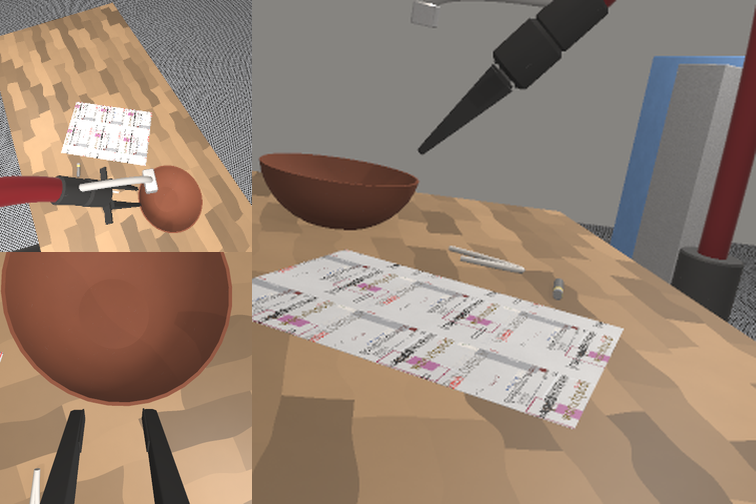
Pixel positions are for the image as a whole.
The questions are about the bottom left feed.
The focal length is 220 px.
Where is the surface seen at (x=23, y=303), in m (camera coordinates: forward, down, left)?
(0.186, -0.064, 0.088)

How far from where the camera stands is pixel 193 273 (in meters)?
0.22

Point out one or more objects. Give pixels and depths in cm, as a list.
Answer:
- bowl [117, 319]: 23.8 cm

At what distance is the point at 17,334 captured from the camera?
0.17 meters

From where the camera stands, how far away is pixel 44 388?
227 millimetres

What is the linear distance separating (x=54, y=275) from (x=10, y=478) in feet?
0.68

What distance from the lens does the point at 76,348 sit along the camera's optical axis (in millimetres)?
223

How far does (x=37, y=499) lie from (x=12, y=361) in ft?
0.46

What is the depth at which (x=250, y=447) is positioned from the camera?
260 mm

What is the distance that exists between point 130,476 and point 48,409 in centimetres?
11.2

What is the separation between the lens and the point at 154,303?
243mm

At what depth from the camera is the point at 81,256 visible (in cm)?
22.2

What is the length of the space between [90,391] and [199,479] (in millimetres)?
161

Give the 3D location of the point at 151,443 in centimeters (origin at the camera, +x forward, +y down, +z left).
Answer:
(10.7, 3.1, -1.2)

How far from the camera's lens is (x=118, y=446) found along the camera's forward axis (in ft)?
0.78

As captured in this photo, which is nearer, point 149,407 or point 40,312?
point 40,312

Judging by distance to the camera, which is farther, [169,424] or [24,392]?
[169,424]
